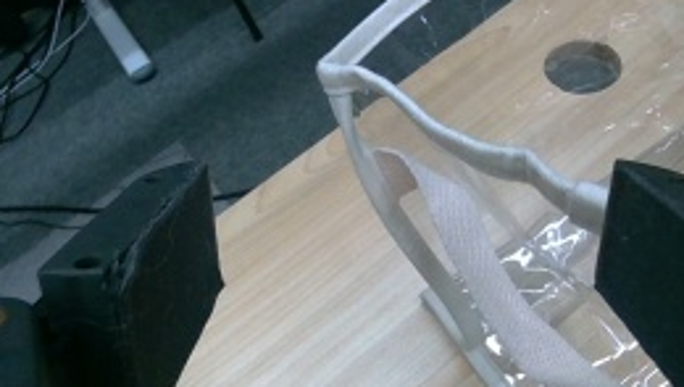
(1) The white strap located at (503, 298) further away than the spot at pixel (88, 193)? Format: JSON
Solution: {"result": false}
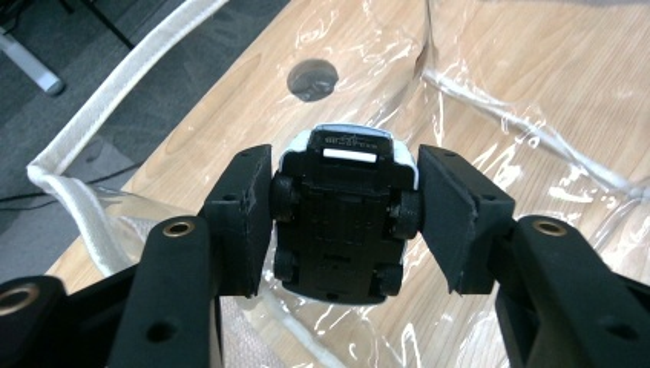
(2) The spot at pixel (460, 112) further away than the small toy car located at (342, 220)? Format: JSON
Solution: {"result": true}
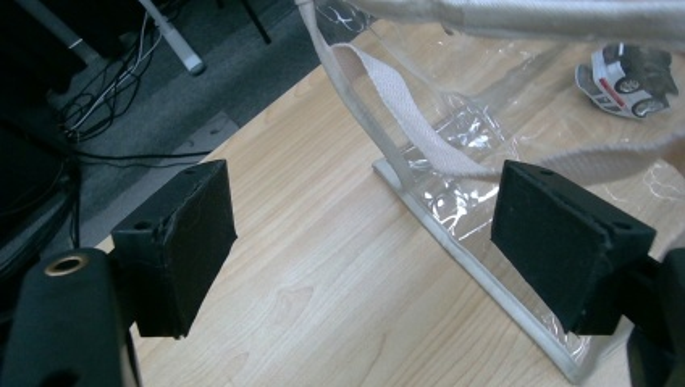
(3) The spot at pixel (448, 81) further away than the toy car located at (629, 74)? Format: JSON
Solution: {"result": true}
